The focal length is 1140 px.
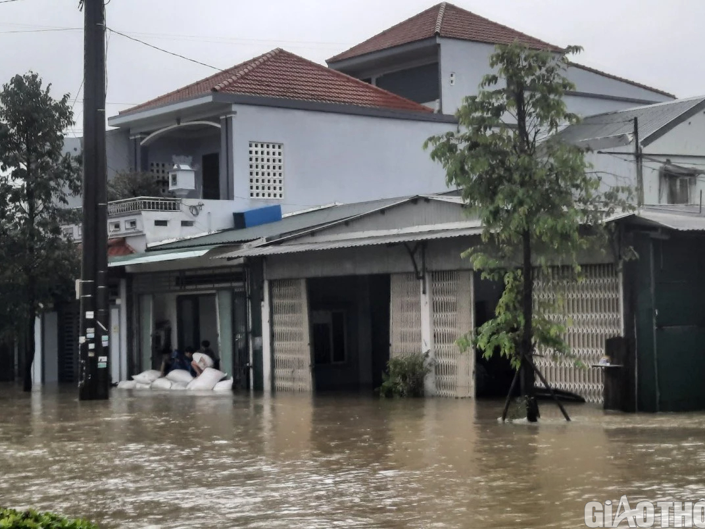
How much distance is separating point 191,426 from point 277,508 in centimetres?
831

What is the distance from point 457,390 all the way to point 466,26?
21040 millimetres

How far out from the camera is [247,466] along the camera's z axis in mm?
12902

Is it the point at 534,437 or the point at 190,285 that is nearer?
the point at 534,437

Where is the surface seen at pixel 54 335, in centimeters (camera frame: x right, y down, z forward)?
(-879, 210, 3350)

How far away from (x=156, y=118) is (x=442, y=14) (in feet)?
39.8

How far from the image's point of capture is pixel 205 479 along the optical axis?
12.0 meters

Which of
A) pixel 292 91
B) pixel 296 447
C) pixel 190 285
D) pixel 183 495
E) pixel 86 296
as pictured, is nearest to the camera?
pixel 183 495

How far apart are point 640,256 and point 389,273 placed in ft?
20.6

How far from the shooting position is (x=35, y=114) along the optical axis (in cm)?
2750

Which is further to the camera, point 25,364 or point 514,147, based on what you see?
point 25,364

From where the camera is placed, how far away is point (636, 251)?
18071mm

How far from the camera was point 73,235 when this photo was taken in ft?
104

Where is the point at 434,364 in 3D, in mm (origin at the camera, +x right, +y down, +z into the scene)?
(1561, 1901, 21814)

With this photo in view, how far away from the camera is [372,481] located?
11.5 metres

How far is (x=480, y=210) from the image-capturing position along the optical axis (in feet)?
53.0

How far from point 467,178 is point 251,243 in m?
10.3

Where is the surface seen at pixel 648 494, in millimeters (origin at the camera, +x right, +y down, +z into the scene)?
(2615, 2034, 10152)

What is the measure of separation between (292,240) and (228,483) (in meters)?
13.5

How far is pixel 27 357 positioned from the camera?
28.3 meters

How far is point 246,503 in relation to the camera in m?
10.3

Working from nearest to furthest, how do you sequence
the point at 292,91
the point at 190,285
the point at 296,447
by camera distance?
the point at 296,447 < the point at 190,285 < the point at 292,91

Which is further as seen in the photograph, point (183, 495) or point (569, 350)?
point (569, 350)
